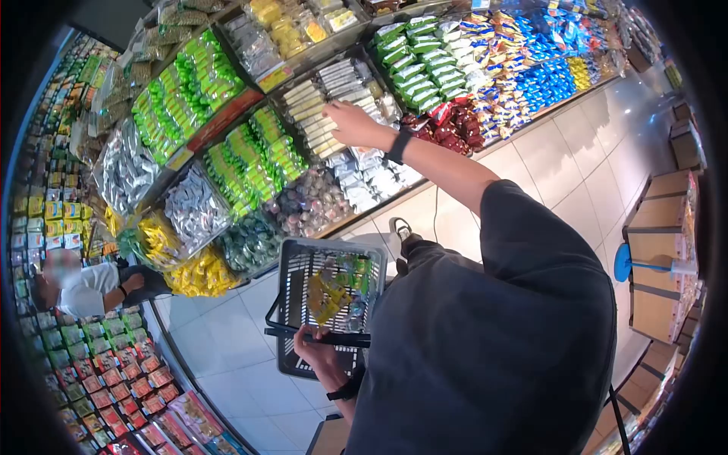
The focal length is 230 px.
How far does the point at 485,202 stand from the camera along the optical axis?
1.002 feet

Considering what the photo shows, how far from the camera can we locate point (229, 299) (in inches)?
65.17

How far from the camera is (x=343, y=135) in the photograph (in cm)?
44.8

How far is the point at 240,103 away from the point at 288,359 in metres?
0.818

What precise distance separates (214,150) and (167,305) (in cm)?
203.2

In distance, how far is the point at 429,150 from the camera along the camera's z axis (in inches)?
14.64

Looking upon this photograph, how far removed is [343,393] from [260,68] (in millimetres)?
736

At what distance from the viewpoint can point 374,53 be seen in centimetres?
51.6

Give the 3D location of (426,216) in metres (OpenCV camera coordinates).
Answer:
(0.472, -0.080, 1.526)

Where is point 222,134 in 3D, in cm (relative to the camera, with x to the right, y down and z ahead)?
(-40.7, -28.3, 58.4)

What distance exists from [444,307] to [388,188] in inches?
24.20

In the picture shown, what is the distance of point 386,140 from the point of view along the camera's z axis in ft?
1.316

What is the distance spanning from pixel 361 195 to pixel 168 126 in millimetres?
666

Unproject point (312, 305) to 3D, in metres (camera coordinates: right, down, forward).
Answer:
(-0.178, 0.315, 0.899)

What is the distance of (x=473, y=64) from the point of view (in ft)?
1.654

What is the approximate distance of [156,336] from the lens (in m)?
1.541

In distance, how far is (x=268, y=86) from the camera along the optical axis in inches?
16.50

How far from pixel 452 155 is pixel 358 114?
20.5cm
